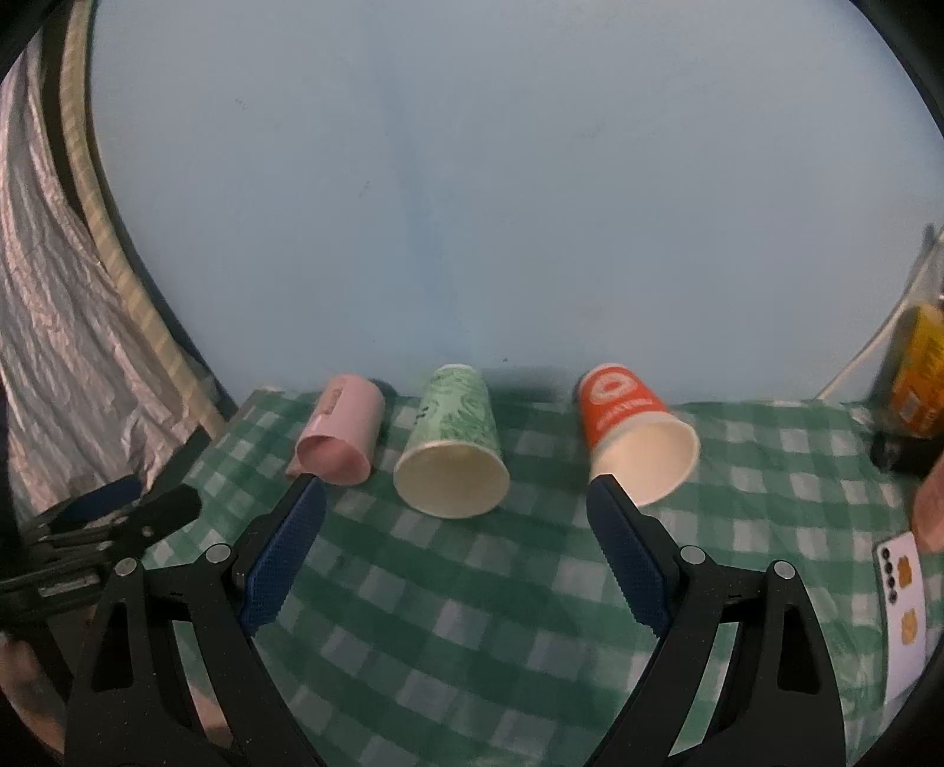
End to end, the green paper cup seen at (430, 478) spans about 120mm.
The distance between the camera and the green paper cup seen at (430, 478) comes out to 270mm.
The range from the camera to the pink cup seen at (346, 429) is 322mm.
